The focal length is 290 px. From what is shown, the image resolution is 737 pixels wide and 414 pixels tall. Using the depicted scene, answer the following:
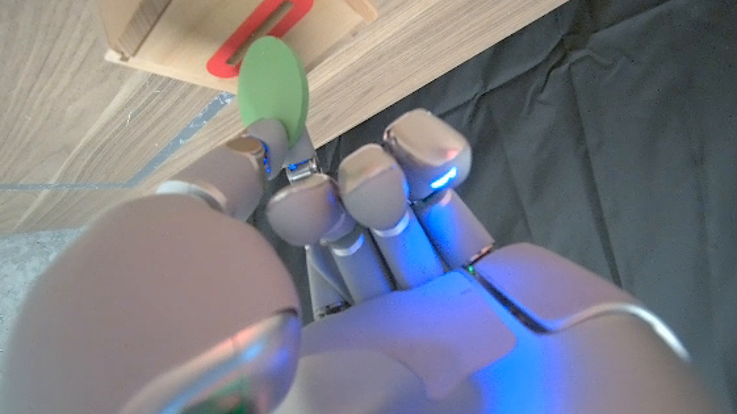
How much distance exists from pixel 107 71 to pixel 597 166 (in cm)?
56.1

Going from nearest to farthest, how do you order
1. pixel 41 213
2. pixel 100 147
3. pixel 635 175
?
pixel 100 147, pixel 635 175, pixel 41 213

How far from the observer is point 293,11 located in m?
0.127

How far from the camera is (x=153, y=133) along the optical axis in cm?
35.8

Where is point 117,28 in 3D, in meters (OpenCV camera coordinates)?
(-0.102, -0.067, 0.124)

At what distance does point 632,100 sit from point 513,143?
0.143 m

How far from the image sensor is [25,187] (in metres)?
0.380

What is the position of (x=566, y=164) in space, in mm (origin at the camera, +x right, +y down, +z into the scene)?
(286, -55, 423)

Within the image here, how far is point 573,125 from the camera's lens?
41.3 cm

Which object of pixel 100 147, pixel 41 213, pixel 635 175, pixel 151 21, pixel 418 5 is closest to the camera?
pixel 151 21

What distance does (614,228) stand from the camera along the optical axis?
16.11 inches

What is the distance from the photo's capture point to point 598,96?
39.6 centimetres

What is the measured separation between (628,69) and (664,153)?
10.9 cm

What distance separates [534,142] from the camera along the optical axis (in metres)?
0.436

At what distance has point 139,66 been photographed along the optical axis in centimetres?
14.0

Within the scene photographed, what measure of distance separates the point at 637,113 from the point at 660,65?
0.053 m

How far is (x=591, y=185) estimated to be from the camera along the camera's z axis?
1.356ft

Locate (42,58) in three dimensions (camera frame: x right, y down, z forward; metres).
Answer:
(-0.240, -0.100, 0.223)

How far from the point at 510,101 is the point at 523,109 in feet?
0.071

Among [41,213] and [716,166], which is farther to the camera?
[41,213]

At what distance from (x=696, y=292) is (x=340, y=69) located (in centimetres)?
53.7

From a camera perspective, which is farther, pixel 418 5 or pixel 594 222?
pixel 594 222
